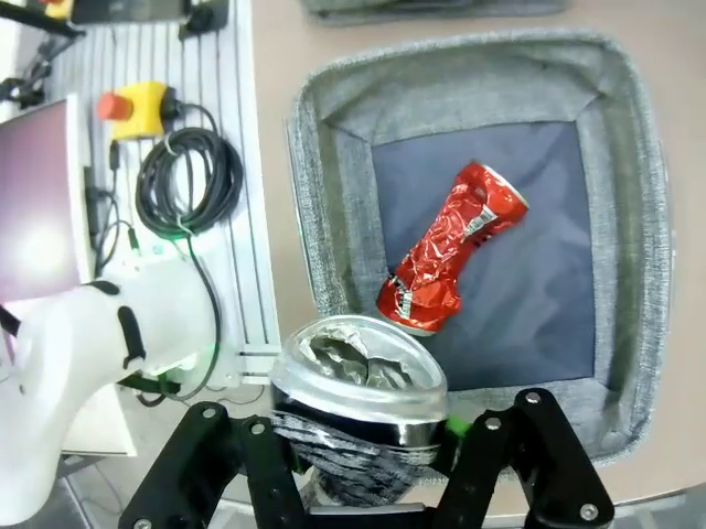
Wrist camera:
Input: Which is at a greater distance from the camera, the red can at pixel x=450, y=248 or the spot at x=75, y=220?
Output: spot at x=75, y=220
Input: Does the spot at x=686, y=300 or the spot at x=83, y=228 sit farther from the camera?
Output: spot at x=83, y=228
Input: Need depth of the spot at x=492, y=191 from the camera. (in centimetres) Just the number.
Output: 23.1
